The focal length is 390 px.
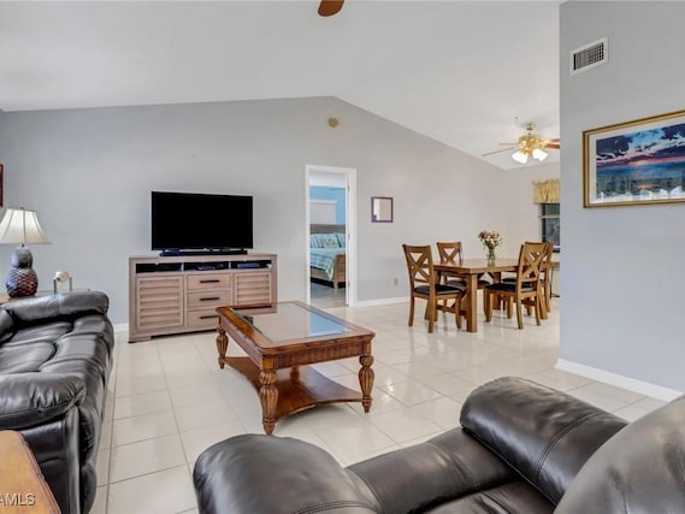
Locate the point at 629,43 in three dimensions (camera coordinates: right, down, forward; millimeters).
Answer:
(2011, -1496, 2740)

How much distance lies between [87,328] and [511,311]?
458 centimetres

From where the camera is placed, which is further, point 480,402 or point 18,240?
point 18,240

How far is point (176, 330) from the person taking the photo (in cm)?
414

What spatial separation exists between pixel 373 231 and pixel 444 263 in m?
1.27

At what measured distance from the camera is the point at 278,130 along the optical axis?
520 cm

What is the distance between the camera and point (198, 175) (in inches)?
186

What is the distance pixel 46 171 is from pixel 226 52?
2345 millimetres

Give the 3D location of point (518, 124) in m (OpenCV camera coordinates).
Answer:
(2.54, -1.91, 5.62)

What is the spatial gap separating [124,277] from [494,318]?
4564mm

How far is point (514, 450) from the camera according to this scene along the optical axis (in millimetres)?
1078

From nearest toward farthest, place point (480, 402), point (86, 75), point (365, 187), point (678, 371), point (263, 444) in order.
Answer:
point (263, 444), point (480, 402), point (678, 371), point (86, 75), point (365, 187)

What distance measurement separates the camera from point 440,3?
3268mm

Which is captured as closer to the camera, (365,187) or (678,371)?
(678,371)

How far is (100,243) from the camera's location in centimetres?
427

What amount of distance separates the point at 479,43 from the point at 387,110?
2005 mm

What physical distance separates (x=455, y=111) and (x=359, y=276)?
2744mm

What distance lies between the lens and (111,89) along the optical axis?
3.74m

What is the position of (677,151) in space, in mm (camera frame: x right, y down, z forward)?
(2181, -690, 2549)

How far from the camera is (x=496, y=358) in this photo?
137 inches

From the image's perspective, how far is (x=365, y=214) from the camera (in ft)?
19.6

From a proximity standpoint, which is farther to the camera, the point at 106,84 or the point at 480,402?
the point at 106,84

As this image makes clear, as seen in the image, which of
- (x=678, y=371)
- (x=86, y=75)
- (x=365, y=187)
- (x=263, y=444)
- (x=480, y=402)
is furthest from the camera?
(x=365, y=187)
